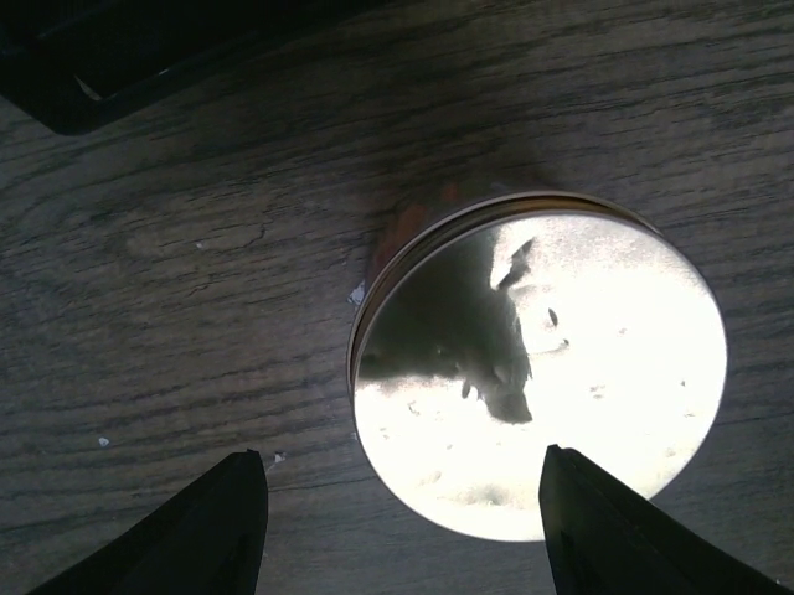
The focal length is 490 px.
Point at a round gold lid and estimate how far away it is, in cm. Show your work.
Position in the image: (555, 327)
Edge pixels: (361, 441), (715, 305)
Apparent size = √((715 - 361)² + (441 - 305)²) = 379 px
Actual size ≈ 8.0 cm
Distance from the camera = focal length × actual size / apparent size = 490 × 8.0 / 379 = 10.3 cm
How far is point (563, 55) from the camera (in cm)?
14.4
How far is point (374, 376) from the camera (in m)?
0.10
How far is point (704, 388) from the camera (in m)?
0.10
